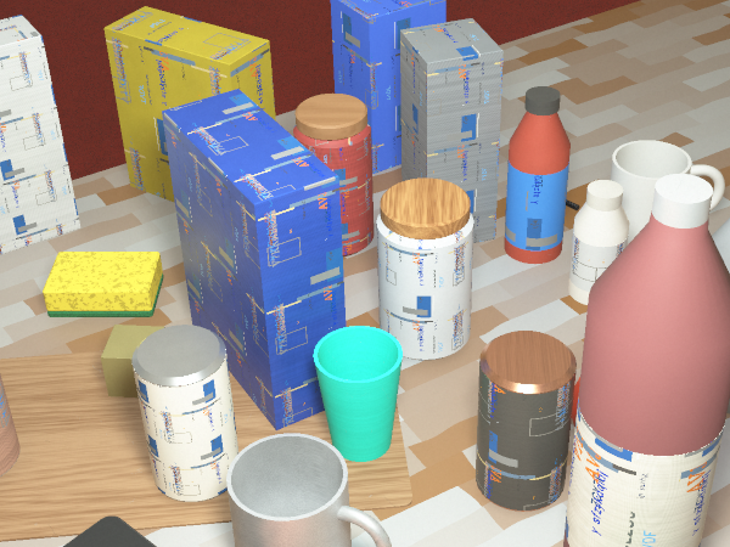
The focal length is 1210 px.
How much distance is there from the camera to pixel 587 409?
725mm

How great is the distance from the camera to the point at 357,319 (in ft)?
3.506

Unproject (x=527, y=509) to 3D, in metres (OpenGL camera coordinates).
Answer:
(0.117, -0.171, -0.874)

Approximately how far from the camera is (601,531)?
760mm

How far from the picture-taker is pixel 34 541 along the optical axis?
86.9cm

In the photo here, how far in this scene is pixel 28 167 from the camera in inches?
44.64

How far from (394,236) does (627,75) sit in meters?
0.591

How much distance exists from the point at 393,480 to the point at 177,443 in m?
0.167

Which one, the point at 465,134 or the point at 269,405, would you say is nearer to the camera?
the point at 269,405

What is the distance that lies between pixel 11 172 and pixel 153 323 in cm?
20.8

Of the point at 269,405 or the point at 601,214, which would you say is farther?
the point at 601,214

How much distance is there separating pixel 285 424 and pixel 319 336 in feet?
0.271

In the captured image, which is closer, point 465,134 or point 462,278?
point 462,278

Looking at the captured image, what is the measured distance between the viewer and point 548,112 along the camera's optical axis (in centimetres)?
104.9

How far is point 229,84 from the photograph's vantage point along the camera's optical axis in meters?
1.096

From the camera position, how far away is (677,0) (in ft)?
5.239

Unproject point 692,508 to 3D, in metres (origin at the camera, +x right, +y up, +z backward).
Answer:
(0.200, -0.144, -0.742)

